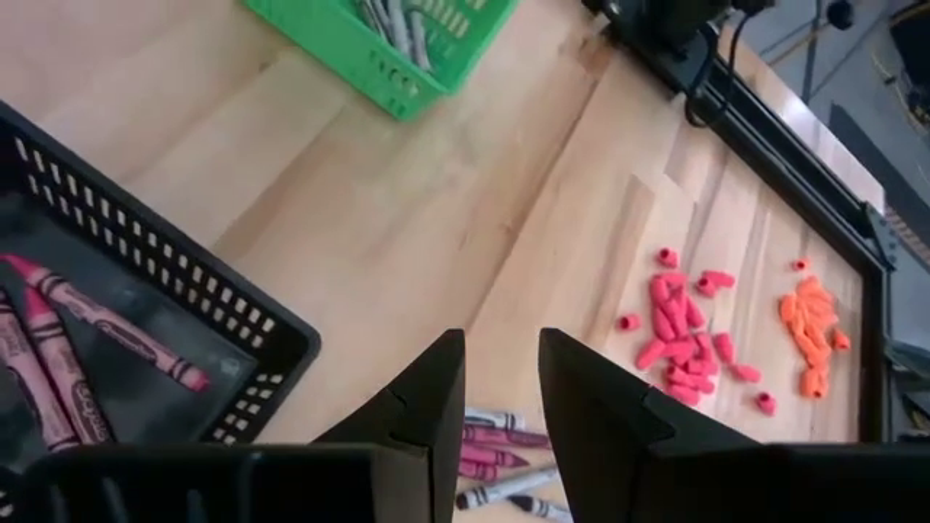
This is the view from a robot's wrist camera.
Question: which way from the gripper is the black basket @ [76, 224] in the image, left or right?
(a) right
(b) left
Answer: b

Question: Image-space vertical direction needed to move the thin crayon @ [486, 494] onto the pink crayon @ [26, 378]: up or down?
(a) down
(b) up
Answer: b

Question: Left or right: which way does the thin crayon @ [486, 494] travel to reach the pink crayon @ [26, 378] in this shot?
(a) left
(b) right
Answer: a

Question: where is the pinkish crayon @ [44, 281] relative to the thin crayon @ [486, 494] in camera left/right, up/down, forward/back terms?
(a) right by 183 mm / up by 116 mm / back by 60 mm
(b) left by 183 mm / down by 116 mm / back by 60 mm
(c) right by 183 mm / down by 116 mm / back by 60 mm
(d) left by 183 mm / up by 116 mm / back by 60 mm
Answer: d

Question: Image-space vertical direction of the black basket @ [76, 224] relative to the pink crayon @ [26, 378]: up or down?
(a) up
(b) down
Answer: a

